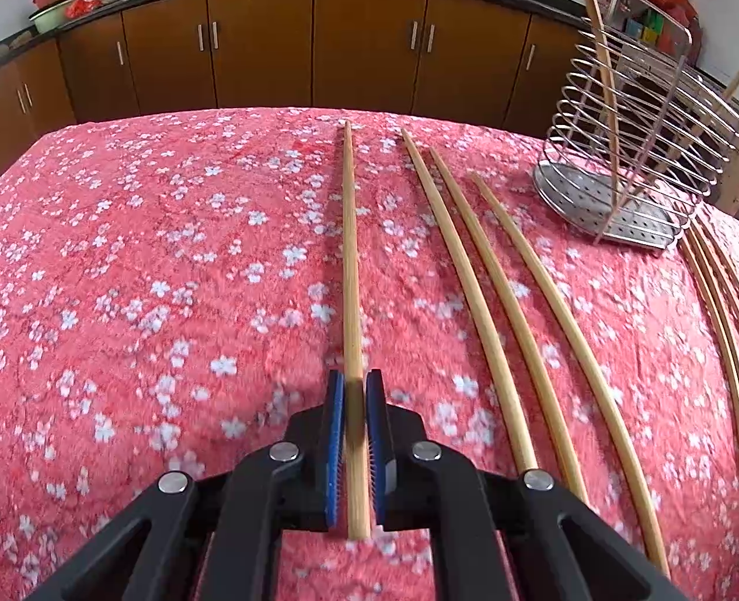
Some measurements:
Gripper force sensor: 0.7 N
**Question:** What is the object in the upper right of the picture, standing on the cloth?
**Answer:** It is a silver wire basket-style utensil holder.

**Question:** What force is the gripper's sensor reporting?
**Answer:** 0.7 N

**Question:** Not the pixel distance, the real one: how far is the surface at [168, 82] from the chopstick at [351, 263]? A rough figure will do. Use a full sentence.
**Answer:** The 3D distance between the surface at [168, 82] and the chopstick at [351, 263] comes to 142 centimeters.

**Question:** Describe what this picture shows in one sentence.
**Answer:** A black two-fingered gripper is at a wooden chopstick on a pinkish-red floral cloth, with more chopsticks and a metal wire holder to the right and brown cabinets behind.

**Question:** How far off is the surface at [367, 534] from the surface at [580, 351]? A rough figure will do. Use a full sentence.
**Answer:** A straight line from the surface at [580, 351] to the surface at [367, 534] would be 12 centimeters long.

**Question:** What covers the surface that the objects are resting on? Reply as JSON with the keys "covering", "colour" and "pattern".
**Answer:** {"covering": "tablecloth", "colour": "pinkish red", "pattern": "white flowers"}

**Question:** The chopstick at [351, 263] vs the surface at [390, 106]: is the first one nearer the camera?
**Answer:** yes

